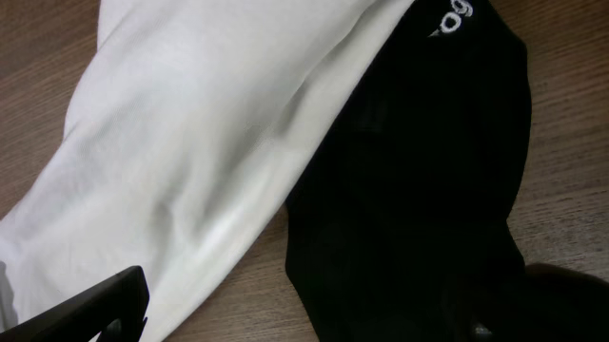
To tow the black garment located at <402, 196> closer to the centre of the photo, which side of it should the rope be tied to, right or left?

Left

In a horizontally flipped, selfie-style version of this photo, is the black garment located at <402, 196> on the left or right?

Left

